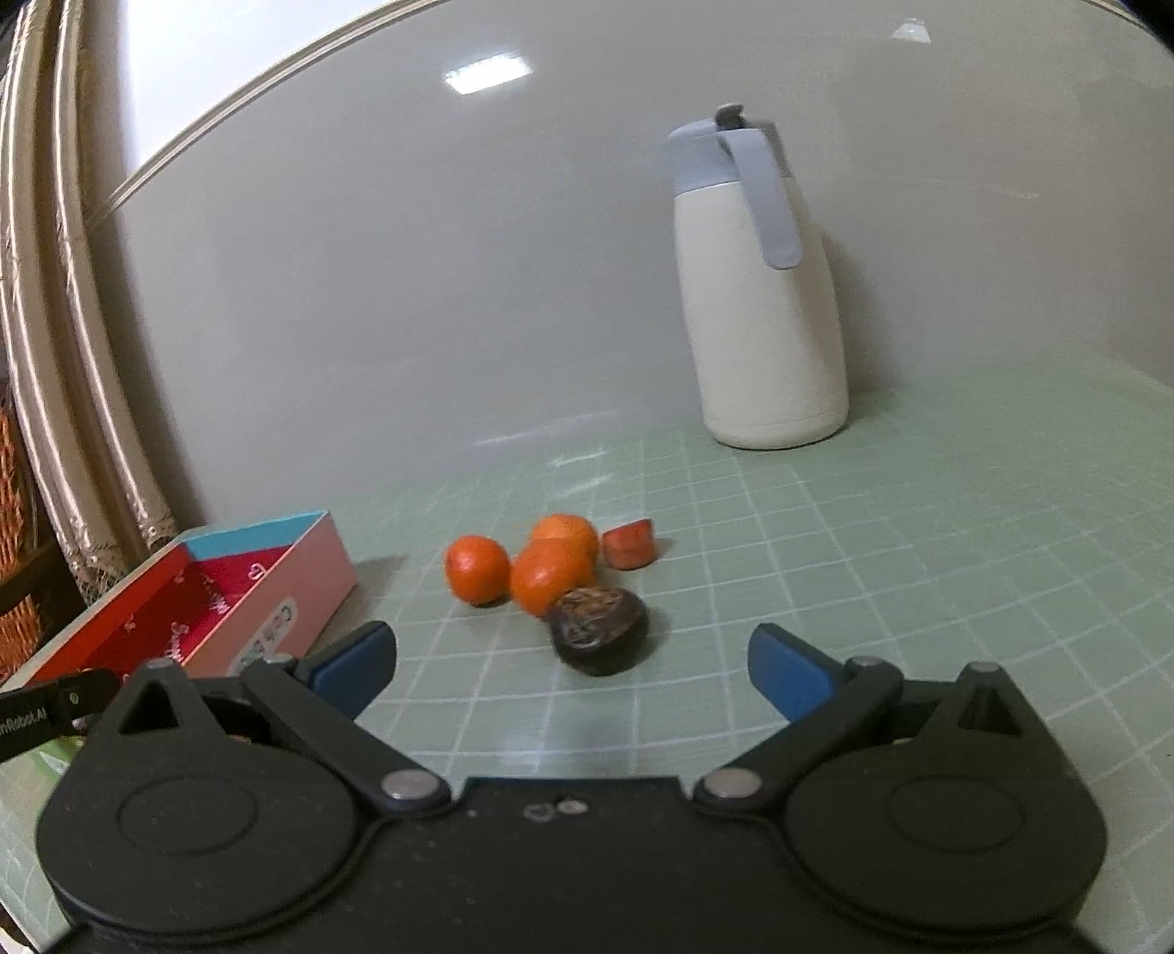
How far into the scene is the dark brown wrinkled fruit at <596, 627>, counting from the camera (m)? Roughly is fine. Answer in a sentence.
The camera sees the dark brown wrinkled fruit at <596, 627> at a depth of 0.23 metres.
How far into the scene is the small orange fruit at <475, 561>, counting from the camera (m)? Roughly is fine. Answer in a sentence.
The camera sees the small orange fruit at <475, 561> at a depth of 0.29 metres.
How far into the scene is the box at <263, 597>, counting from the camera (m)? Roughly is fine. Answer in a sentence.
The camera sees the box at <263, 597> at a depth of 0.26 metres.
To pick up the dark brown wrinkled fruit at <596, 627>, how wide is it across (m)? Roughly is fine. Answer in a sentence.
The dark brown wrinkled fruit at <596, 627> is roughly 0.04 metres across.
